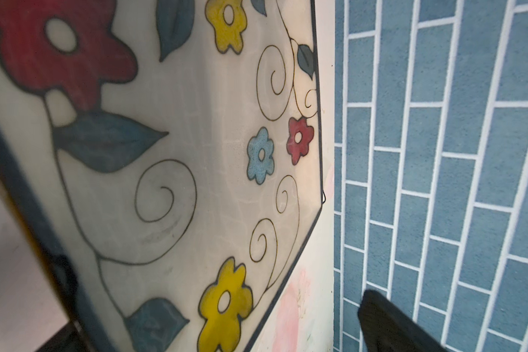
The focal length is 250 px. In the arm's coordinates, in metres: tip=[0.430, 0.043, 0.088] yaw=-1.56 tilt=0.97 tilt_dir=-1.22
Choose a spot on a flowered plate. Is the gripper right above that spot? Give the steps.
Flowered plate: pixel (115, 37)
Where the gripper would land: (168, 257)
Gap right in the image ≈ -0.013 m
Gap up in the image ≈ 0.090 m
Image right, in the arm's axes = (cos(yaw), sin(yaw)) = (cos(-1.56), sin(-1.56)) = (0.011, -1.000)
Image up, in the arm's axes = (-sin(yaw), cos(yaw)) = (1.000, 0.011)
Move = gap right × image right + gap up × image up = -0.013 × (0.011, -1.000) + 0.090 × (1.000, 0.011) = (0.090, 0.014) m
New position = tip + move = (0.430, 0.043) + (0.090, 0.014) = (0.520, 0.057) m
Distance to move = √(0.090² + 0.014²) = 0.091 m
Lined up (within 0.02 m)? 0.091 ≥ 0.02, so no
